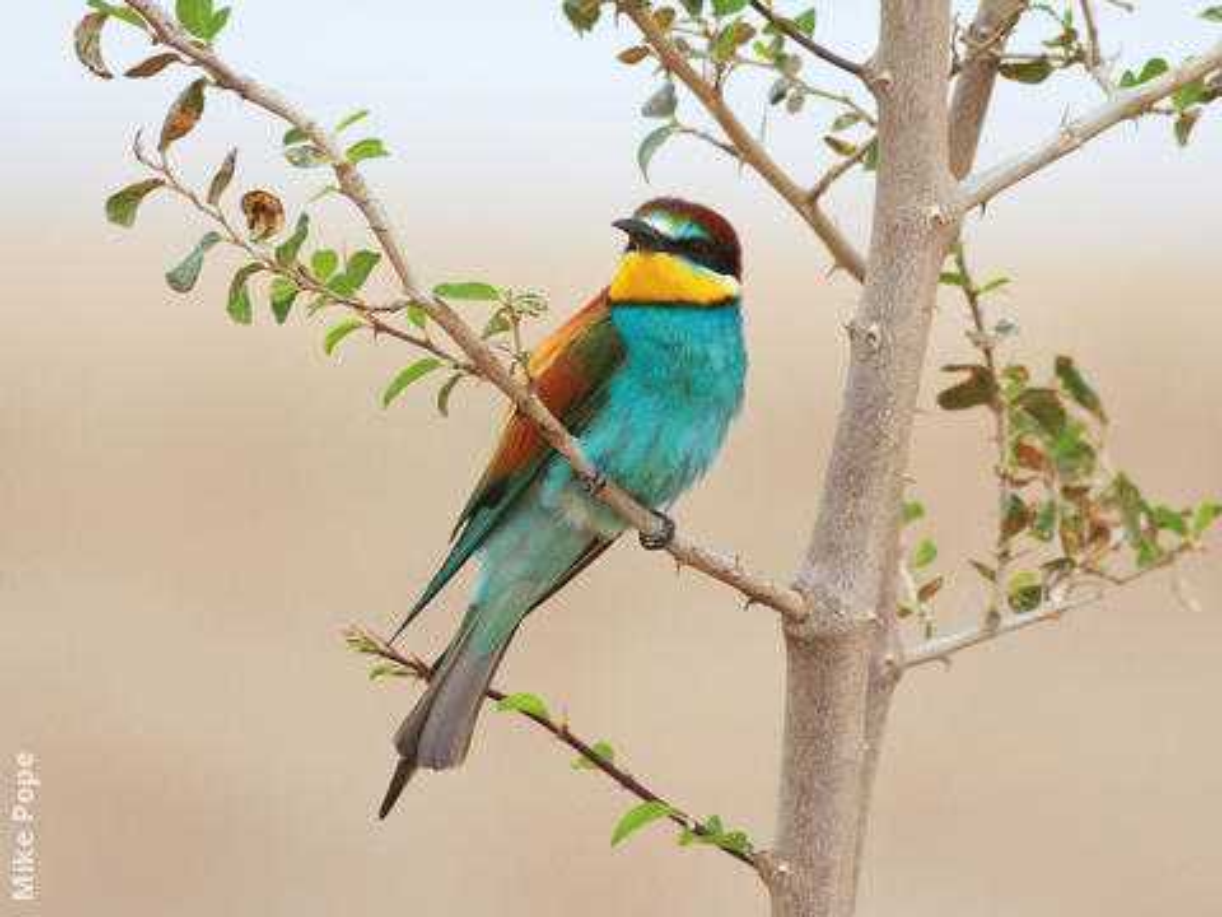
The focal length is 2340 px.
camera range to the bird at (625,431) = 82.4 cm.
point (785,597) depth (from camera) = 61.4 cm.
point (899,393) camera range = 61.3 cm.
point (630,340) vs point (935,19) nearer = Point (935,19).
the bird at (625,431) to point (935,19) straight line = 24.6 cm.
